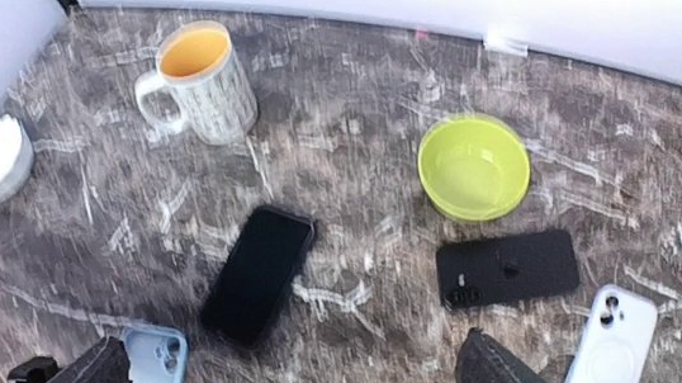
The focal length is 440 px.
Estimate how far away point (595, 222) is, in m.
0.384
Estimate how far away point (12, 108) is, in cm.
67.9
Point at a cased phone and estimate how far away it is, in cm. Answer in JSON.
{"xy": [602, 378], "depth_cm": 29.2}
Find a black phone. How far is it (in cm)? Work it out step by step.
Location: (250, 289)
Opposite edges: (226, 337), (288, 213)
Span in the image = sqrt((288 - 226)**2 + (337 - 213)**2) = 139 px
True span ~ 14.3 cm
Depth = focal length * true span / span in the image = 440 * 14.3 / 139 = 45.3 cm
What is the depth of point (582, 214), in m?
0.393
